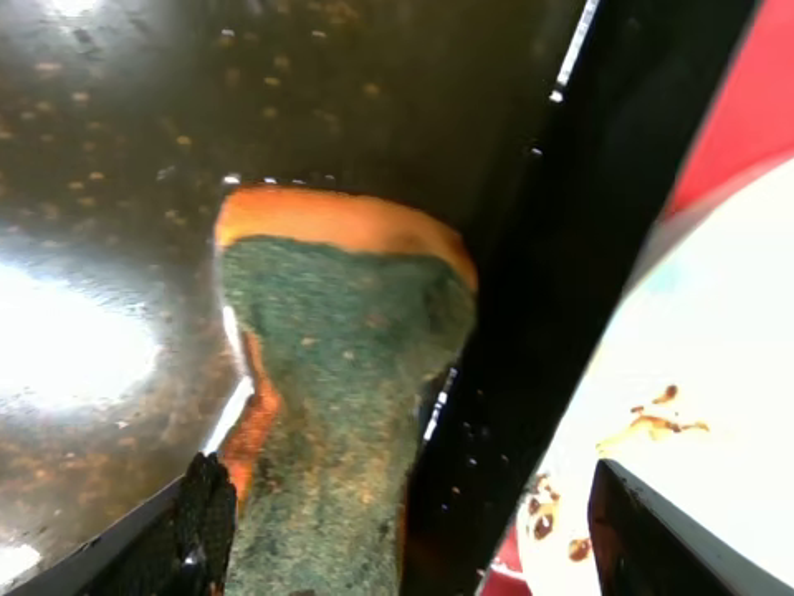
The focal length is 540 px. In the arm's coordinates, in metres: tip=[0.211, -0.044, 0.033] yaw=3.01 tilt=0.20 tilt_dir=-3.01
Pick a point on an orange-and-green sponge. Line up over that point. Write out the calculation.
Orange-and-green sponge: pixel (344, 365)
Going straight down, the gripper lands at: (392, 435)
Offset right in the image ≈ -0.009 m
Offset up in the image ≈ 0.018 m
Image right, in the arm's axes = (cos(yaw), sin(yaw)) = (cos(3.01), sin(3.01)) = (-0.991, 0.131)
Image up, in the arm's axes = (-sin(yaw), cos(yaw)) = (-0.131, -0.991)
Move = offset right × image right + offset up × image up = -0.009 × (-0.991, 0.131) + 0.018 × (-0.131, -0.991) = (0.007, -0.019) m
Target = tip + move = (0.211, -0.044) + (0.007, -0.019) = (0.218, -0.063) m
Length of the move = √(0.007² + (-0.019)²) = 0.02025 m
Lined up to begin with (within 0.02 m)? 0.02025 ≥ 0.02, so no
